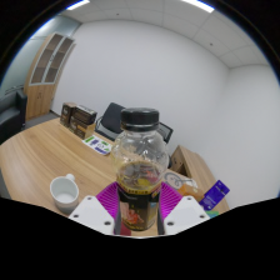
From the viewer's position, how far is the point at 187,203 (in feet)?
0.264

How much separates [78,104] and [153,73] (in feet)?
4.939

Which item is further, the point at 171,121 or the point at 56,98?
the point at 56,98

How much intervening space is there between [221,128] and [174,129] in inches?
31.20

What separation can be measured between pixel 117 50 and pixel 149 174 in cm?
212.1

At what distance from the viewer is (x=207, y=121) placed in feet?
5.314

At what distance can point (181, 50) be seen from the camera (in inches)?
51.06

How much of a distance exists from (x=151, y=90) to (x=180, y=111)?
57.2 centimetres

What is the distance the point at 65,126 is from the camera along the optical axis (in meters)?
0.603

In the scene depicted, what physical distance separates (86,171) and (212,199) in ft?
2.306

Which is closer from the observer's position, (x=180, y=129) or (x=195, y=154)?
(x=195, y=154)

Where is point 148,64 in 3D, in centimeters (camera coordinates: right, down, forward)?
(12.1, -122.0, 146.7)

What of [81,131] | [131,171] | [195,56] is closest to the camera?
[131,171]

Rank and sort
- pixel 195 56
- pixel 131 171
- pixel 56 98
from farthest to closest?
pixel 56 98
pixel 195 56
pixel 131 171

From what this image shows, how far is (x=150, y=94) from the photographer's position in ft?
5.319

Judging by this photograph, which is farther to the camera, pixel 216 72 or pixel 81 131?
pixel 216 72

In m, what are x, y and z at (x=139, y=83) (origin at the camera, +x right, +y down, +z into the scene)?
(-0.021, -0.899, 1.585)

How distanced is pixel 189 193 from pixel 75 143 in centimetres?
67.2

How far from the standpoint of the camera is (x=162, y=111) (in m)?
1.683

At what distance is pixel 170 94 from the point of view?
62.35 inches

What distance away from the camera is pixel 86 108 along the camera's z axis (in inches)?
22.92

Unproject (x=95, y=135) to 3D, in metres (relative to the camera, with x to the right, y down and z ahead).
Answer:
(-0.310, -0.026, 0.708)

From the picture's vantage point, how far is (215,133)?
4.533ft
